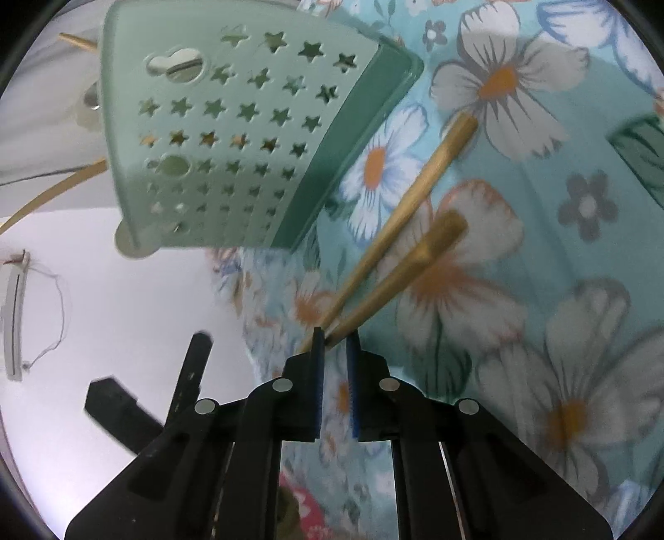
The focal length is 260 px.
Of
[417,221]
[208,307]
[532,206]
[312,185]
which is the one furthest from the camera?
[208,307]

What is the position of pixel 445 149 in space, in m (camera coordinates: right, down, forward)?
(0.040, -0.047, 0.082)

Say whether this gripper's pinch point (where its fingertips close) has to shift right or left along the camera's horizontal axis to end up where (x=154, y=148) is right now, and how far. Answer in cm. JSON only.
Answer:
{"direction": "left", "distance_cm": 10.2}

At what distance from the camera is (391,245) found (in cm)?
11.7

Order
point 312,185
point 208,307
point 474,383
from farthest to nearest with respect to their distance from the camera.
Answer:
point 208,307
point 312,185
point 474,383

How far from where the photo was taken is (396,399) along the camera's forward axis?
0.07 meters

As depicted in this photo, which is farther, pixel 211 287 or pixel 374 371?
pixel 211 287

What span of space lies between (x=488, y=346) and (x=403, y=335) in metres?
0.04

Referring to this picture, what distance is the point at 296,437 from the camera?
0.07m

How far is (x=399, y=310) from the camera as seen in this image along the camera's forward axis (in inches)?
4.45

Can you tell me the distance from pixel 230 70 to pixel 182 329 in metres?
1.74

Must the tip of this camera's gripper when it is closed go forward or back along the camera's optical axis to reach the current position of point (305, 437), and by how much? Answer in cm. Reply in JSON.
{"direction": "back", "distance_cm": 6.3}

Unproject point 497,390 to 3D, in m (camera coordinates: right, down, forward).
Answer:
(0.055, 0.040, 0.068)

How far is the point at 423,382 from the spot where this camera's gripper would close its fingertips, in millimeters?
48

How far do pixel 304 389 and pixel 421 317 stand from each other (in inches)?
2.17

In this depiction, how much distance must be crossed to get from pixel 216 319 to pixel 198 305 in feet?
0.51

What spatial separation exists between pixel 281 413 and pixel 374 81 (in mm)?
147

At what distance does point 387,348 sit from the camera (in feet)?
0.39

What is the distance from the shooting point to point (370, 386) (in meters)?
0.08

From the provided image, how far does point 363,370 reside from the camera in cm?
9.0

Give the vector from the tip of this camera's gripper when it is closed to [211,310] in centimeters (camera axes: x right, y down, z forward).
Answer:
(-89.2, 21.9, 149.0)

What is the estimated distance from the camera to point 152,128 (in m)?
0.09

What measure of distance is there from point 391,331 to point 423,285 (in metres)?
0.03

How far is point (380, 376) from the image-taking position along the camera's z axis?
0.09m

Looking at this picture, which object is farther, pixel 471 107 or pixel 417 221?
pixel 417 221

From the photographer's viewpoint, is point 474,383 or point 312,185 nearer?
point 474,383

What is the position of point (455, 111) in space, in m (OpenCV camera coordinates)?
(0.046, -0.064, 0.078)
